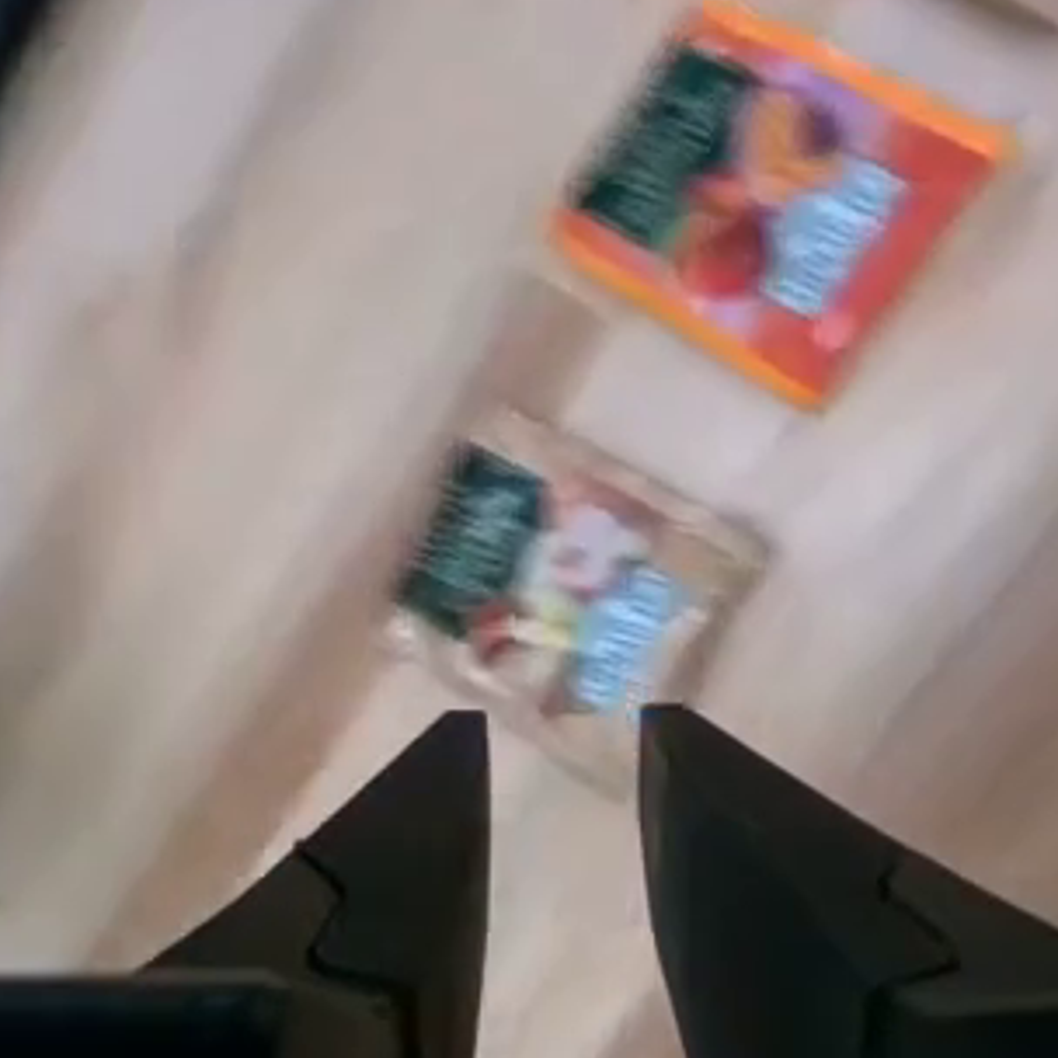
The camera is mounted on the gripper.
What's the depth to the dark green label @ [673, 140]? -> I'd estimate 24.9 centimetres.
